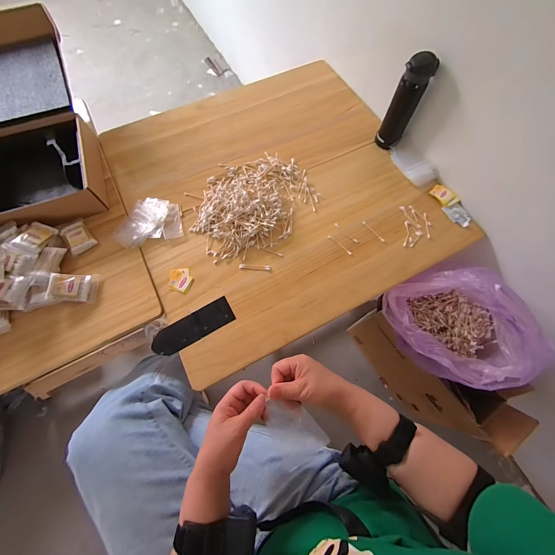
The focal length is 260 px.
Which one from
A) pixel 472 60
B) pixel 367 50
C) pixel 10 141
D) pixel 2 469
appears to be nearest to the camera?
pixel 472 60

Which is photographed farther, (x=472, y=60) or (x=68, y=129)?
(x=68, y=129)

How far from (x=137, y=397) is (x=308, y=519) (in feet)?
1.111

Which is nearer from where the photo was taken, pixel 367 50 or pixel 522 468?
pixel 367 50

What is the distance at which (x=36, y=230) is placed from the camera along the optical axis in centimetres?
58.6

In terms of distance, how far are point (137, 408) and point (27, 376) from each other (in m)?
0.291

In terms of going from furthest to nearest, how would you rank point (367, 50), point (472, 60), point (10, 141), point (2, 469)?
point (2, 469) > point (367, 50) > point (10, 141) > point (472, 60)

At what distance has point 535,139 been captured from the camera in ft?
1.705

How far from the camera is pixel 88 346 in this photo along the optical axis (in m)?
0.535

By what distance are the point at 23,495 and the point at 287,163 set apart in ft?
4.672

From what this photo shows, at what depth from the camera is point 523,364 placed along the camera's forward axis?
21.64 inches

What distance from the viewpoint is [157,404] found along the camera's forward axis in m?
0.455

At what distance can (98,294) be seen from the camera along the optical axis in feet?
1.883

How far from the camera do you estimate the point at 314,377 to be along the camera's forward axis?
375 millimetres

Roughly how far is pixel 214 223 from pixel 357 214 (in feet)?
1.198

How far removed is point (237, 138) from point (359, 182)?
38.1 centimetres

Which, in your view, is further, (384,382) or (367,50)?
(384,382)

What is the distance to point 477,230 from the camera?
67.3 cm

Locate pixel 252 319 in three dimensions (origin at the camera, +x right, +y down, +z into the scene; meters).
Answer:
(-0.057, 0.091, 0.560)

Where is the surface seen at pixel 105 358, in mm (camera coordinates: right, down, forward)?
(-660, 310, 976)

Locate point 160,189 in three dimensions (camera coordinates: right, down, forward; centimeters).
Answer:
(-31.4, -23.6, 68.0)

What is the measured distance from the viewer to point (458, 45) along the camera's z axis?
0.545 m

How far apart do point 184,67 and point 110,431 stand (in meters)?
2.202
